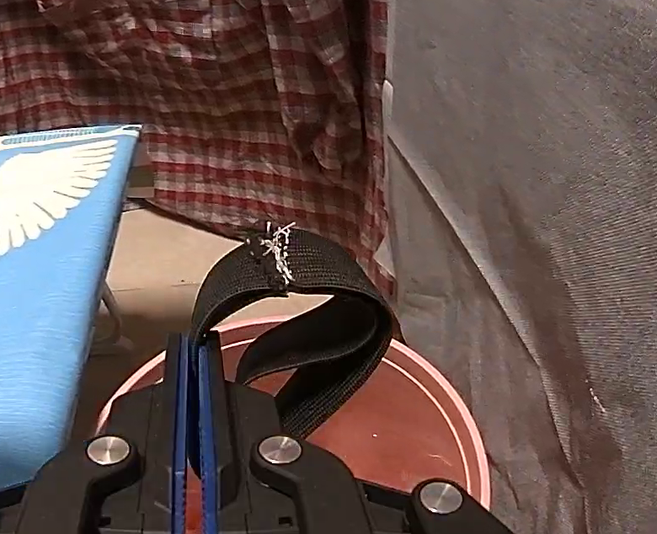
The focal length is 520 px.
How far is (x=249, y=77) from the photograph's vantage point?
0.61 m

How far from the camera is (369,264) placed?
2.037 feet

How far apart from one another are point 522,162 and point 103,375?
610 millimetres

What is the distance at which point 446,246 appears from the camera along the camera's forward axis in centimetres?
35.4

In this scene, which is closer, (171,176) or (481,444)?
(481,444)

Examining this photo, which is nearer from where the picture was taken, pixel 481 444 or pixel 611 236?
pixel 611 236

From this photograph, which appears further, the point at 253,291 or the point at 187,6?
the point at 187,6

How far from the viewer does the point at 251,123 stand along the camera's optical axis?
678mm

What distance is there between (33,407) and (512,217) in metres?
0.28

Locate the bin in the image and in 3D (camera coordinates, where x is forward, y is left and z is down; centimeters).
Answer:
(445,431), at (32.5, -8.1, 10.7)

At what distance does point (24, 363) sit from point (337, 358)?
0.754ft

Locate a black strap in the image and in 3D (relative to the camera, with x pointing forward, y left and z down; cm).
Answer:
(310, 339), at (14.0, 0.5, 1.9)

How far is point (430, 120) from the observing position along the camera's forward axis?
34.5 centimetres

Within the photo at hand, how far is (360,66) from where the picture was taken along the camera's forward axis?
0.47 metres

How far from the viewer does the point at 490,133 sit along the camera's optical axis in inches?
10.35

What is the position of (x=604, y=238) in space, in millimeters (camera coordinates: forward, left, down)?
(176, -106, -8)

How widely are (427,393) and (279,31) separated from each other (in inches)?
13.97

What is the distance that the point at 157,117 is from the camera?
2.427ft

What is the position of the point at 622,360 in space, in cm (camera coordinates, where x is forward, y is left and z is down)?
(16.6, -11.0, 3.5)
